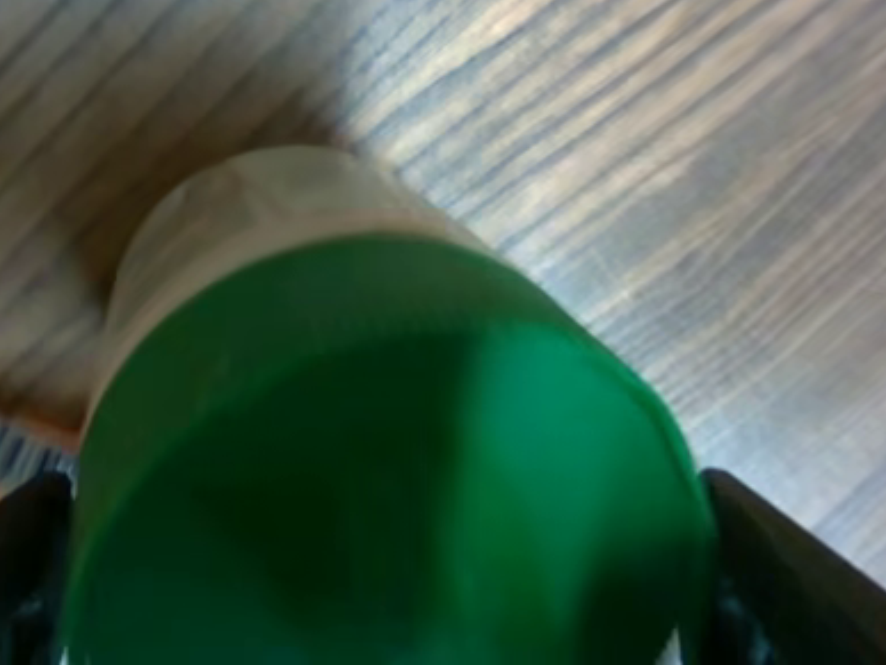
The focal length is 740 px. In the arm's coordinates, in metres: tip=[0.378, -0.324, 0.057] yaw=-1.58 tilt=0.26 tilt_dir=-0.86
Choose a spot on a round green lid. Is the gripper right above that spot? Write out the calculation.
Round green lid: at (389, 490)
Spot straight below the gripper: (277, 340)
Gap right in the picture ≈ 0.001 m
Gap up in the picture ≈ 0.022 m (as if seen from straight overhead; perspective puts the point's pixel below the landing spot)
Picture right, in the arm's axes = (cos(yaw), sin(yaw)) = (cos(-1.58), sin(-1.58)) = (-0.009, -1.000)
Picture up, in the arm's axes = (-sin(yaw), cos(yaw)) = (1.000, -0.009)
Move = gap right * picture right + gap up * picture up = 0.001 * (-0.009, -1.000) + 0.022 * (1.000, -0.009) = (0.022, -0.001) m
New position = tip + move = (0.378, -0.324) + (0.022, -0.001) = (0.400, -0.325) m
Length of the move = sqrt(0.022^2 + (-0.001)^2) = 0.022 m
Lined up (within 0.02 m)? 0.022 >= 0.02, so no
